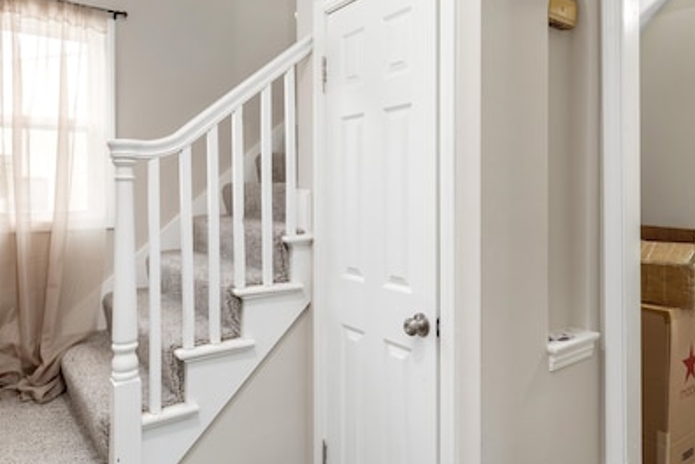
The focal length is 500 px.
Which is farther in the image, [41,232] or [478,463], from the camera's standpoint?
[41,232]

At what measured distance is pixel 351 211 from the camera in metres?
1.94

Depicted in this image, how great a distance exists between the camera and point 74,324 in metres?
2.73

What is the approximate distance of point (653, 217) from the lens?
2.71 m

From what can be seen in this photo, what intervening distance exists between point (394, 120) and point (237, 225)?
2.50ft

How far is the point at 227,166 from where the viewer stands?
329 centimetres

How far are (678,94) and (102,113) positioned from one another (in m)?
3.09

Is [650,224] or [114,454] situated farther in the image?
[650,224]

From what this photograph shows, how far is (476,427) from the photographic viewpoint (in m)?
1.51

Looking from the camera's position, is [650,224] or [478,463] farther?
[650,224]

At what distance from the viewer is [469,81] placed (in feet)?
4.73

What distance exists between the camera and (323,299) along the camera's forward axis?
6.94 ft

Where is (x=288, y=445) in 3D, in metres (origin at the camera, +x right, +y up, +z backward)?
(-0.24, -0.88, -2.18)

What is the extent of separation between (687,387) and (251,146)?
2.81 m

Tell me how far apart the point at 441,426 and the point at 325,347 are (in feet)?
2.12

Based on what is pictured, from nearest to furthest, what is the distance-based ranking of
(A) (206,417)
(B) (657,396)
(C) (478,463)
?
1. (C) (478,463)
2. (A) (206,417)
3. (B) (657,396)

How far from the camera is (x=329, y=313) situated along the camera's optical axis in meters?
2.10

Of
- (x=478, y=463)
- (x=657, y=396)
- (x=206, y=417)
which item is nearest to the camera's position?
(x=478, y=463)

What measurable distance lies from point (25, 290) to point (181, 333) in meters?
1.06

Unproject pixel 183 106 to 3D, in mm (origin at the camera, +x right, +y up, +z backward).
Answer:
(-1019, 790, -3075)

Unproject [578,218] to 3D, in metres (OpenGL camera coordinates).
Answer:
(0.85, 0.05, -1.83)

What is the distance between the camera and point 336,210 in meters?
2.03

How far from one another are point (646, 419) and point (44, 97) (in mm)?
3366
